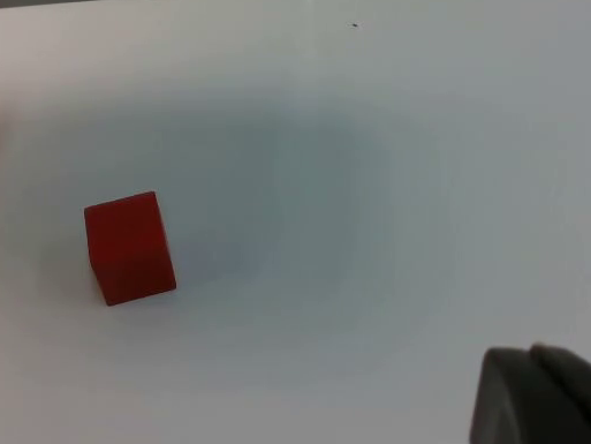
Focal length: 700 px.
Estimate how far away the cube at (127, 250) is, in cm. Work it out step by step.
Actual span ≈ 6.8 cm
Edge pixels: (115, 199), (140, 298)
Span in pixels = √((140 - 115)² + (298 - 199)²) = 102 px
Depth = focal length · actual span / span in pixels = 700 · 6.8 / 102 = 46.7 cm
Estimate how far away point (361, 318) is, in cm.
45.7
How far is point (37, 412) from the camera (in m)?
0.426
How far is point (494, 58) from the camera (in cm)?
63.5
